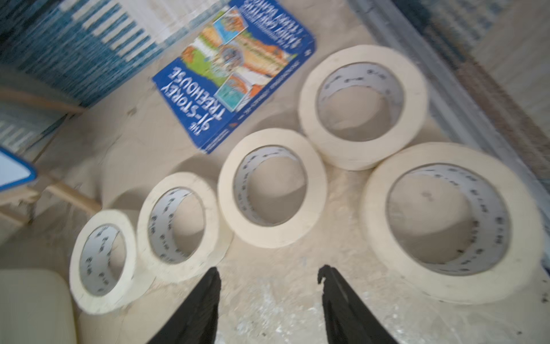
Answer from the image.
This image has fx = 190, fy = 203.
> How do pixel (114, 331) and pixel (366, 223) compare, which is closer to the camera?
Pixel (366, 223).
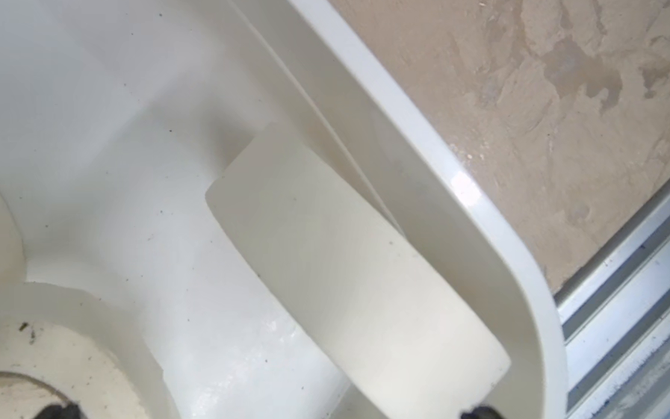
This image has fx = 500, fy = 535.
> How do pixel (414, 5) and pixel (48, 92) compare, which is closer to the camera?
Pixel (48, 92).
